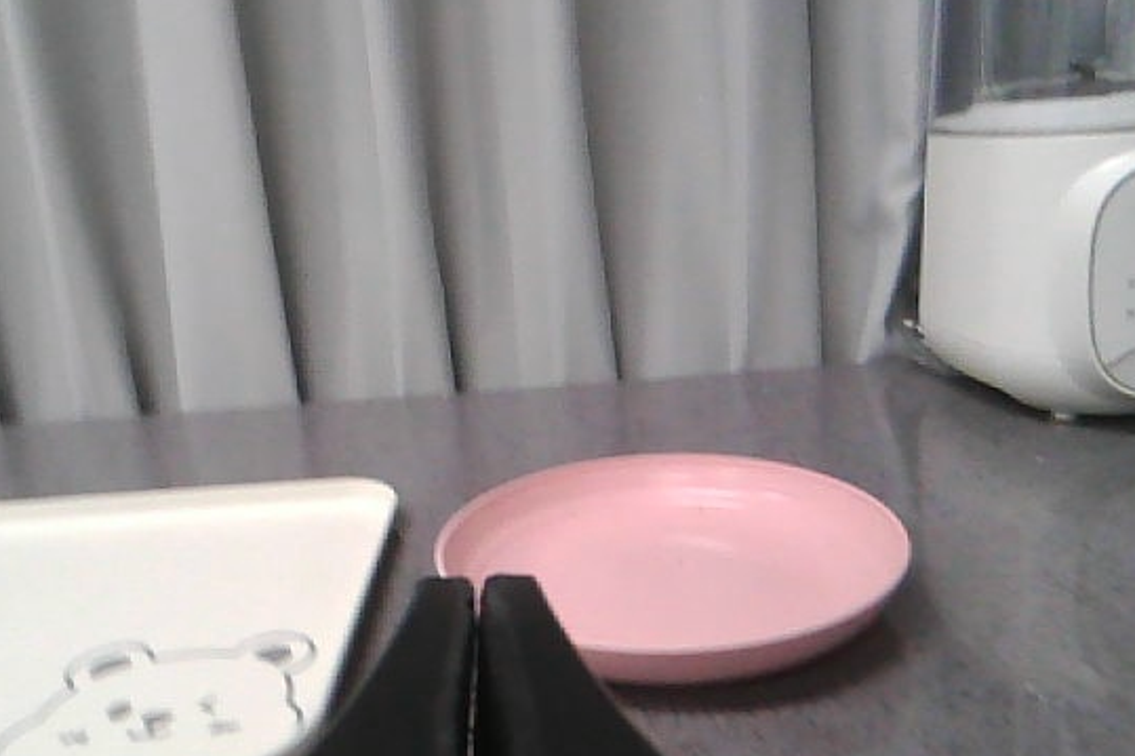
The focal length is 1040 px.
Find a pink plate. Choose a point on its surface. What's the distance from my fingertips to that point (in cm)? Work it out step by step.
Where the fingertips would meet: at (480, 652), depth ≈ 12.0 cm
Pink plate: at (674, 554), depth ≈ 48.7 cm
Ahead = object depth - fingertip depth = 48.7 - 12.0 = 36.7 cm
Right of the fingertips ≈ 9.1 cm
Down from the fingertips ≈ 4.6 cm
Straight-line distance = √(ahead² + right² + down²) = √(36.7² + 9.1² + 4.6²) = 38.1 cm
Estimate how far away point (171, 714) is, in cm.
39.7
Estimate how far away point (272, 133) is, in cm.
79.2
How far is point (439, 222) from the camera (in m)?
0.805
